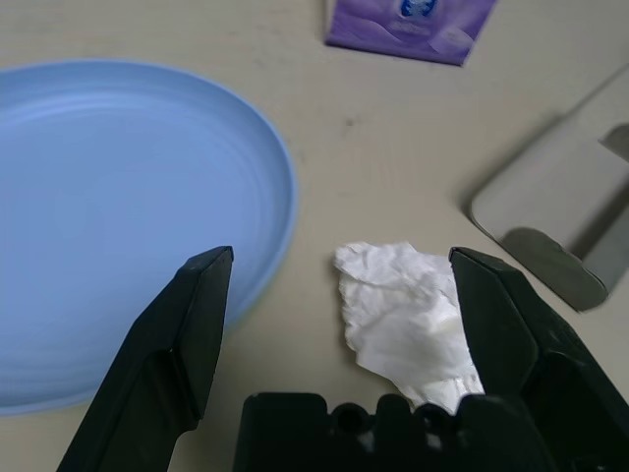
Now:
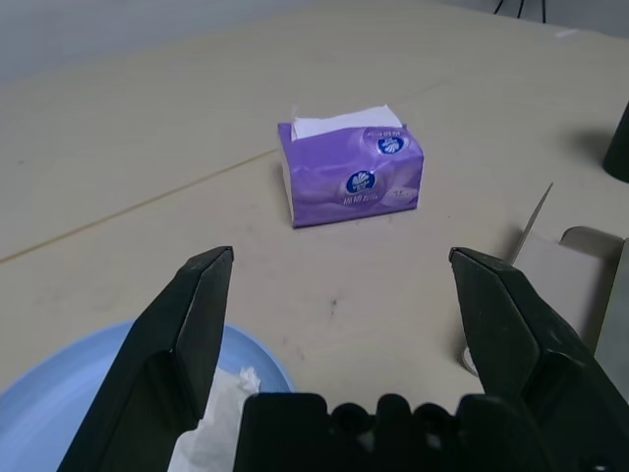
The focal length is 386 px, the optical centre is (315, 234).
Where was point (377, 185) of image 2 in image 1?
[434, 16]
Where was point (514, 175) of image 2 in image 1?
[575, 68]
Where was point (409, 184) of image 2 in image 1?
[467, 29]
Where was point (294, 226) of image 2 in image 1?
[325, 42]
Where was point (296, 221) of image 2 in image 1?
[330, 34]
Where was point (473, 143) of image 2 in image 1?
[542, 24]
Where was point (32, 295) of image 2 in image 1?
[5, 19]
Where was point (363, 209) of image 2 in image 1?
[407, 45]
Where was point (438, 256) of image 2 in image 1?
[472, 116]
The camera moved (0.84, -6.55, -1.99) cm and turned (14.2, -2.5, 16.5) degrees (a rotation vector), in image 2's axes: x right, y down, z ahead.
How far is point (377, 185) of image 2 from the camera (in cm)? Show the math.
Same point in image 1: (434, 16)
Lens distortion: small
With the camera's turn undone = (434, 16) rotated by (-14.2, 2.5, -16.5) degrees = (391, 102)
Shift in y = 102 - 185 = -83 px
Pixels from centre = 102 - 234 = -132 px
Depth = (focal length * move down - pixels from centre * move ahead) / shift = (386 * (-6.55) - (-132) * (-1.99)) / (-83) = (-2528.3 - 262.68) / (-83) = -2790.98 / (-83) = 33.6 cm
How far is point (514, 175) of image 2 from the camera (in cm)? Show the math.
Same point in image 1: (575, 68)
Lens distortion: small
With the camera's turn undone = (575, 68) rotated by (-14.2, 2.5, -16.5) degrees = (533, 105)
Shift in y = 105 - 175 = -70 px
Pixels from centre = 105 - 234 = -129 px
Depth = (focal length * move down - pixels from centre * move ahead) / shift = (386 * (-6.55) - (-129) * (-1.99)) / (-70) = (-2528.3 - 256.71) / (-70) = -2785.01 / (-70) = 39.8 cm
